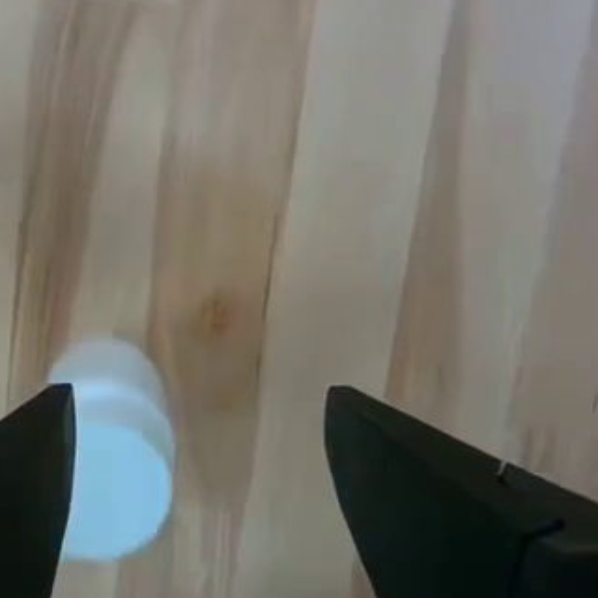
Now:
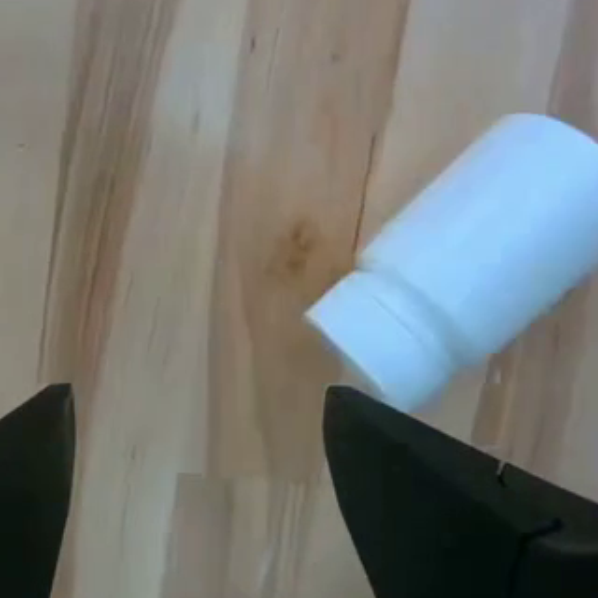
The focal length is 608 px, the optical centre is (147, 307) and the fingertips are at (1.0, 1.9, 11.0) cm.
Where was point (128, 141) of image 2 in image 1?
[71, 234]
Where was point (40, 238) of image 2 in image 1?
[2, 307]
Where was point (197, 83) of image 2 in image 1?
[126, 186]
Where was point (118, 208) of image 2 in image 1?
[66, 288]
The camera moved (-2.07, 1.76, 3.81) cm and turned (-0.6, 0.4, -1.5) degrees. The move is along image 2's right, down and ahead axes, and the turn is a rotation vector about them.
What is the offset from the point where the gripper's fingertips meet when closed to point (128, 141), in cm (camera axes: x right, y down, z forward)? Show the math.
Same point in image 1: (71, 234)
Lens distortion: small
Without the rotation = (71, 234) rotated by (0.6, -0.4, 1.5) degrees = (69, 225)
Parallax in y = 225 - 141 = 84 px
Pixels from centre = 225 - 307 = -82 px
Depth = (focal length * move down - pixels from centre * move ahead) / parallax = (608 * 1.76 - (-82) * 3.81) / 84 = (1070.08 - (-312.42)) / 84 = 1382.5 / 84 = 16.5 cm
Right of the camera = (x - centre x) * depth / focal length = (128 - 147) * 16.5 / 608 = -0.5 cm
Down from the camera = (y - centre y) * depth / focal length = (141 - 307) * 16.5 / 608 = -4.5 cm
Offset = (right, down, depth) - fingertips = (-0.5, -4.5, 16.5) - (1.0, 1.9, 11.0) = (-1.5, -6.4, 5.5) cm
Would the fingertips close on that exact spot? no
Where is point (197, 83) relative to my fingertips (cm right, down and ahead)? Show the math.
Same point in image 1: (126, 186)
Lens distortion: small
Without the rotation = (126, 186) rotated by (0.6, -0.4, 1.5) degrees = (125, 179)
Parallax in y = 179 - 83 = 96 px
Pixels from centre = 179 - 307 = -128 px
Depth = (focal length * move down - pixels from centre * move ahead) / parallax = (608 * 1.76 - (-128) * 3.81) / 96 = (1070.08 - (-487.68)) / 96 = 1557.76 / 96 = 16.2 cm
Right of the camera = (x - centre x) * depth / focal length = (197 - 147) * 16.2 / 608 = 1.3 cm
Down from the camera = (y - centre y) * depth / focal length = (83 - 307) * 16.2 / 608 = -6.0 cm
Offset = (right, down, depth) - fingertips = (1.3, -6.0, 16.2) - (1.0, 1.9, 11.0) = (0.3, -7.9, 5.2) cm
Would the fingertips close on that exact spot? no
